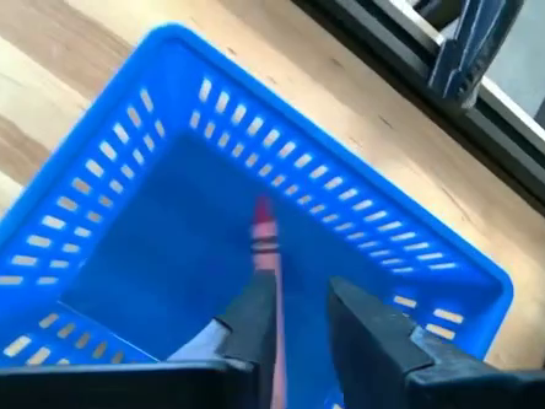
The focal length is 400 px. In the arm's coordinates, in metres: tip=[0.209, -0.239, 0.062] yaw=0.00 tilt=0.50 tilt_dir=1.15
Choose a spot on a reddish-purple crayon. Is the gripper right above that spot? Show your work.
Reddish-purple crayon: at (263, 240)
Spot straight below the gripper: (260, 277)
Error right in the picture: about 0.000 m
Error up in the picture: about 0.016 m
Picture right, in the arm's axes = (cos(yaw), sin(yaw)) = (cos(0.00), sin(0.00)) = (1.000, 0.000)
Picture up, in the arm's axes = (-sin(yaw), cos(yaw)) = (0.000, 1.000)
Move = error right * picture right + error up * picture up = 0.000 * (1.000, 0.000) + 0.016 * (0.000, 1.000) = (0.000, 0.016) m
New position = tip + move = (0.209, -0.239) + (0.000, 0.016) = (0.209, -0.223) m
Length of the move = sqrt(0.000^2 + 0.016^2) = 0.016 m
Lined up (within 0.02 m)? 0.016 < 0.02, so yes
